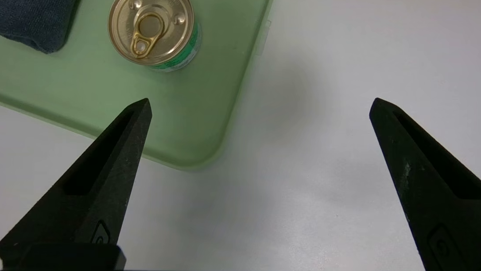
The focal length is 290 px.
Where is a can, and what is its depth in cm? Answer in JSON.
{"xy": [154, 29], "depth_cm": 21.1}
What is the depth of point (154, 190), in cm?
24.1
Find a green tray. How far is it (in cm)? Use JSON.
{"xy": [71, 86], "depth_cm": 25.2}
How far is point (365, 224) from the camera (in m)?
0.22
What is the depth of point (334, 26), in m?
0.23
